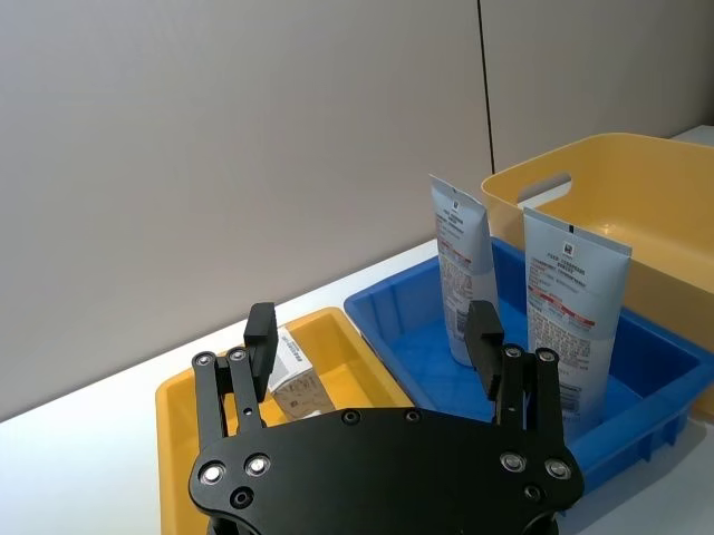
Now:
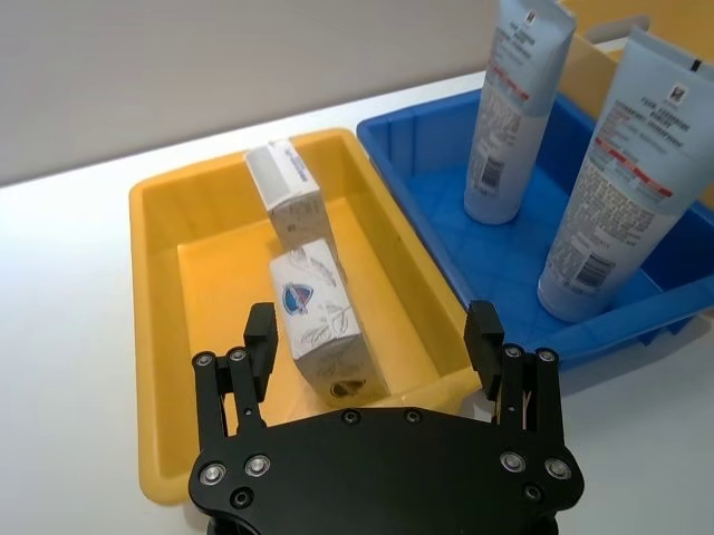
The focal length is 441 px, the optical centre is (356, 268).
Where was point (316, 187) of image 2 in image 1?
[309, 365]
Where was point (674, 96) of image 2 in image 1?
[567, 250]
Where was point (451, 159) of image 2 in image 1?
[433, 314]
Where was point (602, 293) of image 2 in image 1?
[584, 416]
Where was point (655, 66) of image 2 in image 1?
[546, 231]
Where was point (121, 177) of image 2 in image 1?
[146, 377]
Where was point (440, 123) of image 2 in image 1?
[414, 287]
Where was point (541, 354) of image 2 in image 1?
on the gripper
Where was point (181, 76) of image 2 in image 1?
[195, 285]
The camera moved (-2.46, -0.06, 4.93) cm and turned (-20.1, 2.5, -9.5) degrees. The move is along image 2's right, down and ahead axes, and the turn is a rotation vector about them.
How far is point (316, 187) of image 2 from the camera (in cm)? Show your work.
In image 1: (309, 365)
Lens distortion: small
Corrected for the turn = (309, 365) rotated by (20.1, -2.5, 9.5) degrees = (288, 199)
Disparity in x = 288 − 316 = -28 px
Pixels from centre = 288 − 356 = -68 px
Depth = (focal length × move right − pixels from centre × move ahead) ÷ disparity = (441 × (-2.46) − (-68) × 4.93) ÷ (-28) = (-1084.86 − (-335.24)) ÷ (-28) = -749.62 ÷ (-28) = 26.8 cm
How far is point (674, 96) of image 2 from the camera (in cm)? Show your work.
In image 1: (567, 250)
Lens distortion: small
Corrected for the turn = (567, 250) rotated by (20.1, -2.5, 9.5) degrees = (570, 126)
Disparity in x = 570 − 674 = -104 px
Pixels from centre = 570 − 356 = 214 px
Depth = (focal length × move right − pixels from centre × move ahead) ÷ disparity = (441 × (-2.46) − 214 × 4.93) ÷ (-104) = (-1084.86 − 1055.02) ÷ (-104) = -2139.88 ÷ (-104) = 20.6 cm
